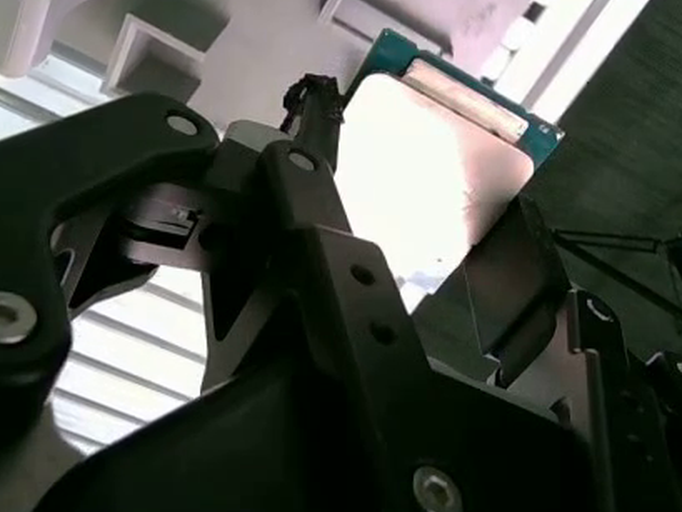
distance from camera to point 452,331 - 150.3 cm.
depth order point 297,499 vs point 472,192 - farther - Point 472,192.
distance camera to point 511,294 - 13.9 cm.
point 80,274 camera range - 10.0 cm.
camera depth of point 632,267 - 132.7 cm.
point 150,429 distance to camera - 7.0 cm.
